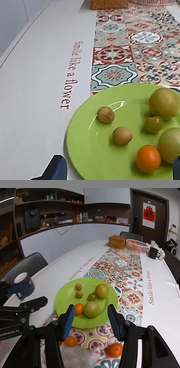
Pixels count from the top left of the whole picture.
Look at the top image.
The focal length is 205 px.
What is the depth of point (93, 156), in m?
0.278
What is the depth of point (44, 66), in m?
0.475
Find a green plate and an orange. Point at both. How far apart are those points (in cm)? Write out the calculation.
Green plate: pixel (88, 147), depth ≈ 28.9 cm
Orange: pixel (148, 158), depth ≈ 24.9 cm
Offset across the image ≈ 8.1 cm
Depth offset = 28.9 - 24.9 = 4.0 cm
Total distance = sqrt(offset across the image^2 + depth offset^2) = sqrt(8.1^2 + 4.0^2) = 9.0 cm
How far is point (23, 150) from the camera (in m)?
0.298
